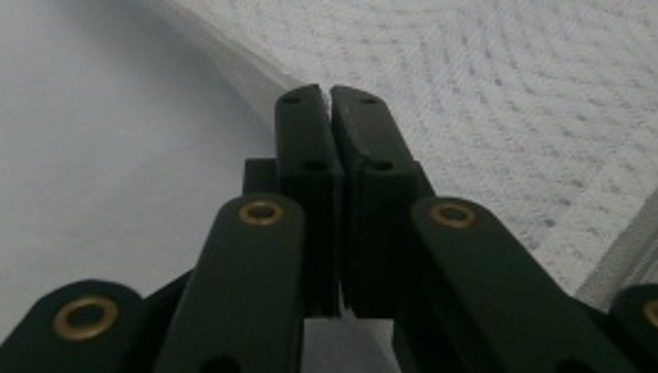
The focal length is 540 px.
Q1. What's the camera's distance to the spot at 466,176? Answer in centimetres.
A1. Its depth is about 11.7 cm.

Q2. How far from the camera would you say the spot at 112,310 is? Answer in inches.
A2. I'd say 2.5 in.

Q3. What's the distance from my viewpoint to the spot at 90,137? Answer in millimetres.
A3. Roughly 118 mm from the viewpoint.

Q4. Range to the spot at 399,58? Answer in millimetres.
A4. I'd say 129 mm.

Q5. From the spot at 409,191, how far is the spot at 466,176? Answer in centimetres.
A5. 4.1 cm or so.

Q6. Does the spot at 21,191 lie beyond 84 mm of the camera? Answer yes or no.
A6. Yes.

